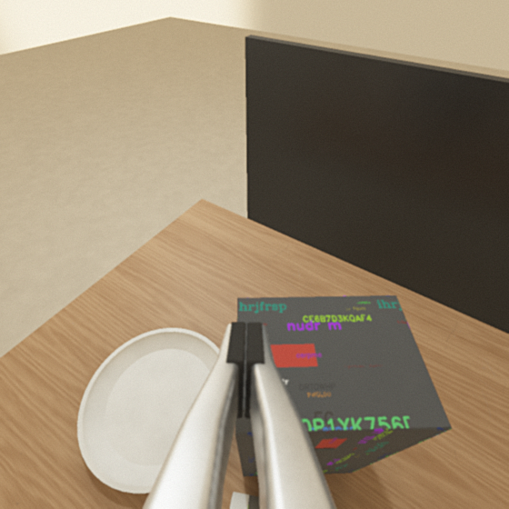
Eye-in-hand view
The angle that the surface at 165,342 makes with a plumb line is 55 degrees.
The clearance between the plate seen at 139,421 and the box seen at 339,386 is 1cm.
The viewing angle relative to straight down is 42 degrees.
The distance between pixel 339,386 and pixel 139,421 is 27cm.
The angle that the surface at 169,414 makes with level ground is 0 degrees.
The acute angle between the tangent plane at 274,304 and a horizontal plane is 0 degrees.
